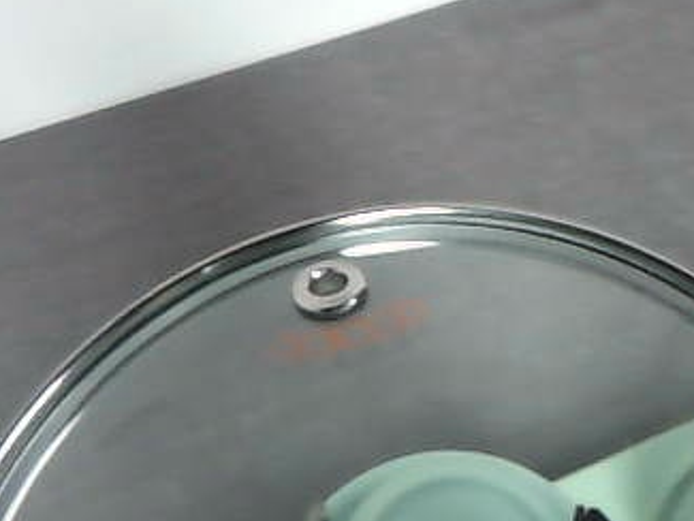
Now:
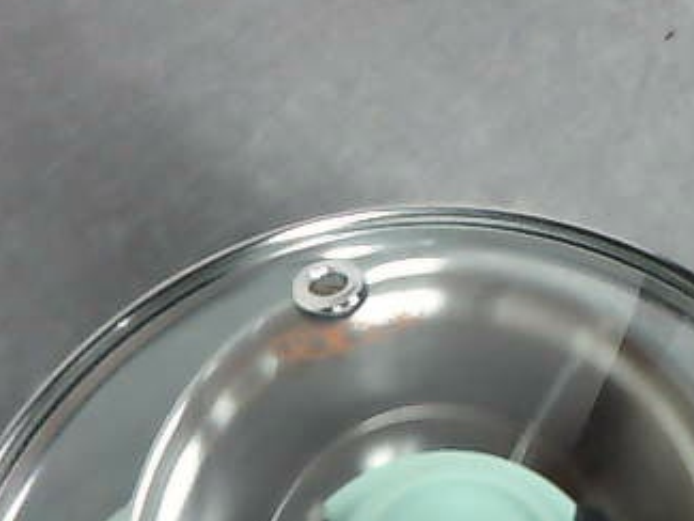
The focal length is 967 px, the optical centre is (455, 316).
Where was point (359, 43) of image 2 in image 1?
out of view
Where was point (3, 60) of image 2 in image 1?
[522, 96]
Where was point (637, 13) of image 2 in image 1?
out of view
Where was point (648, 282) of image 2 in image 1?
moved
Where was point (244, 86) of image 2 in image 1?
out of view
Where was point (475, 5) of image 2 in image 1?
out of view
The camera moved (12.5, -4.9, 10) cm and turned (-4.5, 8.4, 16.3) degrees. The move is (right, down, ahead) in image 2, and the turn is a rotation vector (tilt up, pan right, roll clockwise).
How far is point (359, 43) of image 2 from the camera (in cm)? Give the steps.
In image 1: out of view, so can't triangulate
Depth by eye: about 47.6 cm
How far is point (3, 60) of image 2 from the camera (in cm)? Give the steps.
In image 1: (522, 96)
Lens distortion: small
Corrected for the turn = (522, 96) rotated by (4.5, -8.4, -16.3) degrees = (304, 24)
Shift in x = 304 - 3 = 301 px
Pixels from centre = 304 - 455 = -151 px
Depth = (focal length * move right - pixels from centre * move ahead) / shift = (967 * 12.5 - (-151) * 10) / 301 = (12087.5 - (-1510)) / 301 = 13597.5 / 301 = 45.2 cm
